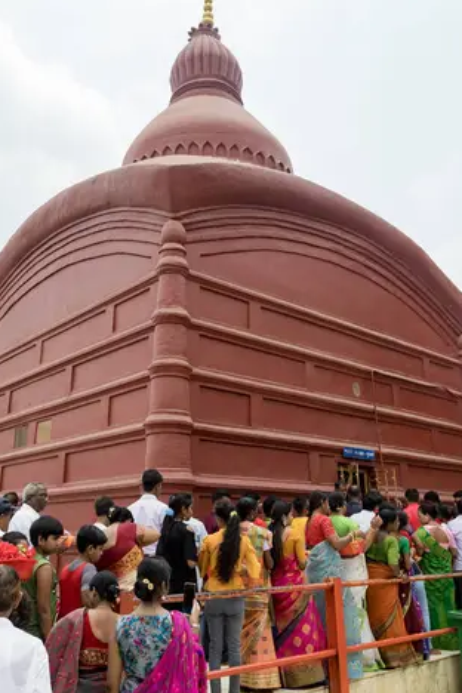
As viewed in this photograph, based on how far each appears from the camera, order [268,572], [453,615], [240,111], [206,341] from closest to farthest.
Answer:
1. [268,572]
2. [453,615]
3. [206,341]
4. [240,111]

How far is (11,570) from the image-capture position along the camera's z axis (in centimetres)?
223

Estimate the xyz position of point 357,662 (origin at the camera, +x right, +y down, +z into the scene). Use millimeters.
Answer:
(1007, 2512, 5162)

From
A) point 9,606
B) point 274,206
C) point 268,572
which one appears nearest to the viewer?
point 9,606

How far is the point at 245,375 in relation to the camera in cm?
929

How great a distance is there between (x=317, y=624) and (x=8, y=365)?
9.96 m

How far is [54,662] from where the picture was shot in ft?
9.24

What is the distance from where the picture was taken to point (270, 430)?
9.31 metres

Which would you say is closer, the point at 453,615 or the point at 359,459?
the point at 453,615

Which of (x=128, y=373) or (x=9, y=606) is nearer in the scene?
(x=9, y=606)

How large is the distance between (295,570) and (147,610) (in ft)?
8.29

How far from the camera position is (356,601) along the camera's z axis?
17.9 ft

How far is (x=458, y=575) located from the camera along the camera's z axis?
20.9 feet

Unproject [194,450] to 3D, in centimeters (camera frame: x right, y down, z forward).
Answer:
(-48, 136, 829)

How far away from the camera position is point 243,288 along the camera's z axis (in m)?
9.71

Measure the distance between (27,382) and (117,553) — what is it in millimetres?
8643

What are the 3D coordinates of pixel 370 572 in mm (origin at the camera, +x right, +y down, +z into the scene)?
(1240, 1997, 5706)

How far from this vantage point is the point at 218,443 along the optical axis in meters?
8.62

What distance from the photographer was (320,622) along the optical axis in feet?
17.3

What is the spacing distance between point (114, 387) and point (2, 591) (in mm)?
7149

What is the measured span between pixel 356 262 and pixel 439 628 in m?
6.91

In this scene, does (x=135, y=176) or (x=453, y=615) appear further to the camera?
(x=135, y=176)

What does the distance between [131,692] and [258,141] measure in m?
12.7
